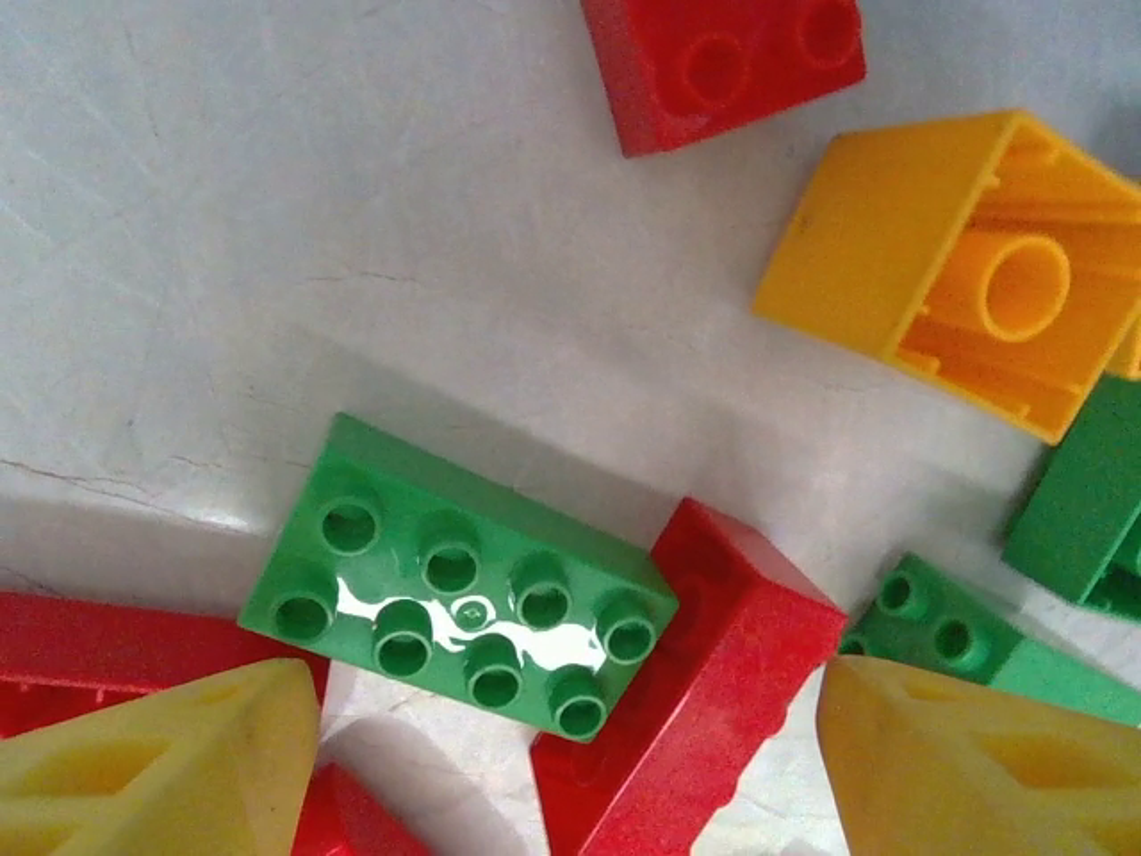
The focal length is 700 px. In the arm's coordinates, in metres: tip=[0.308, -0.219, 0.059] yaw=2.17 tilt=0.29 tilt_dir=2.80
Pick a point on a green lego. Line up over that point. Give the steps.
Green lego: pixel (414, 571)
Where the gripper would land: (537, 622)
Offset right in the image ~ -0.019 m
Offset up in the image ~ 0.009 m
Image right, in the arm's axes = (cos(yaw), sin(yaw)) = (cos(2.17), sin(2.17)) = (-0.564, 0.826)
Image up, in the arm's axes = (-sin(yaw), cos(yaw)) = (-0.826, -0.564)
Move = offset right * image right + offset up * image up = -0.019 * (-0.564, 0.826) + 0.009 * (-0.826, -0.564) = (0.003, -0.021) m
Goal = tip + move = (0.308, -0.219) + (0.003, -0.021) = (0.311, -0.240) m
Length of the move = sqrt(0.003**2 + (-0.021)**2) = 0.021 m
Lined up already (within 0.02 m)? 0.021 >= 0.02, so no
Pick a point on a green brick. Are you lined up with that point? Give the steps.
Green brick: pixel (1075, 535)
Where the gripper would land: (537, 622)
Offset right in the image ~ 0.106 m
Offset up in the image ~ 0.001 m
Image right, in the arm's axes = (cos(yaw), sin(yaw)) = (cos(2.17), sin(2.17)) = (-0.564, 0.826)
Image up, in the arm's axes = (-sin(yaw), cos(yaw)) = (-0.826, -0.564)
Move = offset right * image right + offset up * image up = 0.106 * (-0.564, 0.826) + 0.001 * (-0.826, -0.564) = (-0.061, 0.087) m
Goal = tip + move = (0.308, -0.219) + (-0.061, 0.087) = (0.247, -0.132) m
Length of the move = sqrt((-0.061)**2 + 0.087**2) = 0.106 m
Lined up (within 0.02 m)? 0.106 >= 0.02, so no
